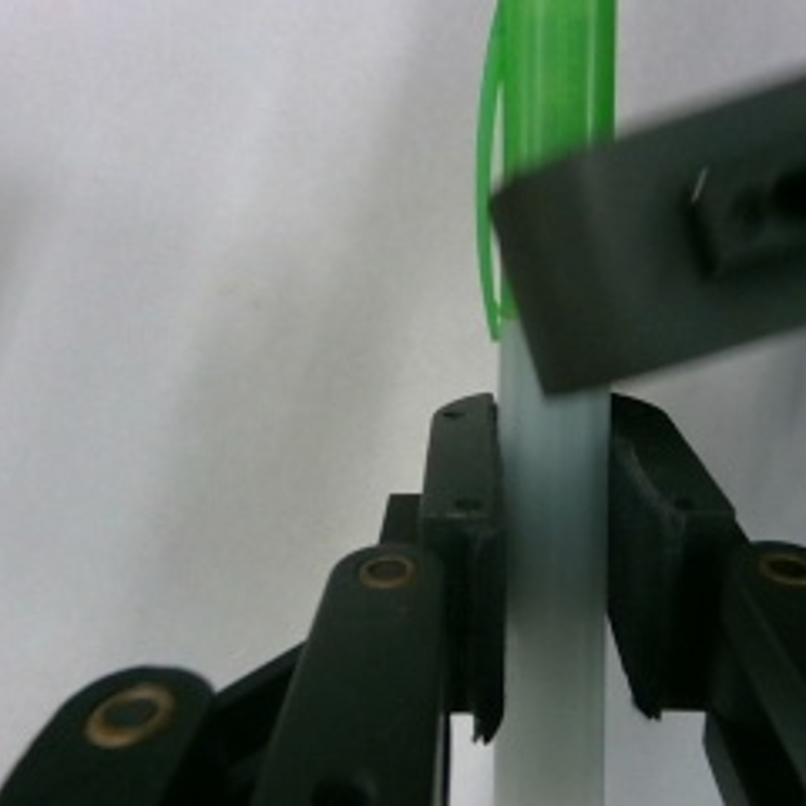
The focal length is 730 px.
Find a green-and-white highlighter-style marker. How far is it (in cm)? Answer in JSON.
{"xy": [549, 75], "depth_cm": 8.7}
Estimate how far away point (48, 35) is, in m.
0.203
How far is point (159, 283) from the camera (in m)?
0.193
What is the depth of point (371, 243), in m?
0.196
